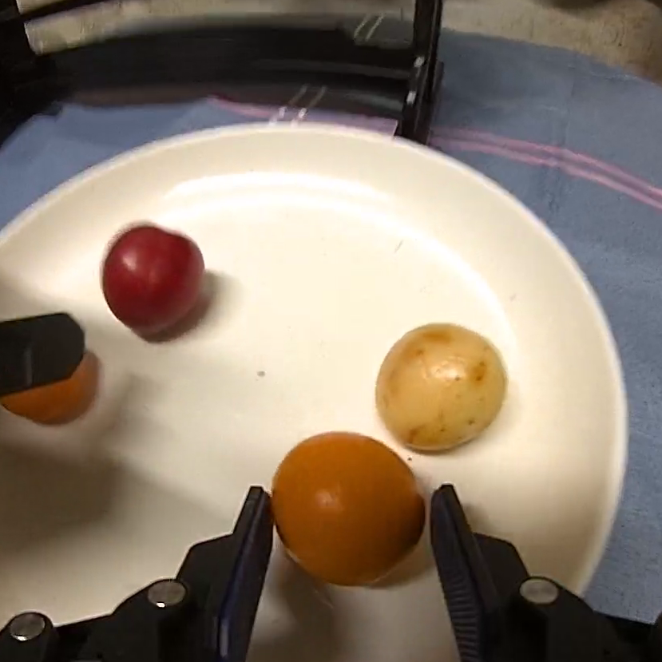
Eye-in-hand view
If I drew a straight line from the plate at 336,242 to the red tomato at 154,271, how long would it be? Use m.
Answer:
0.078 m.
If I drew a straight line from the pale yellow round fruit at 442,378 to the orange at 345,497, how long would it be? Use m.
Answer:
0.042 m.
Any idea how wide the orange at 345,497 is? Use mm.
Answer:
35 mm.
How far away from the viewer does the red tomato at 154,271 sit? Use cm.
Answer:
15.4 cm.
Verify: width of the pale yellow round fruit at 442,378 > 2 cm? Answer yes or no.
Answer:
Yes.
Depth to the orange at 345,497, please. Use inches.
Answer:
4.2 in.
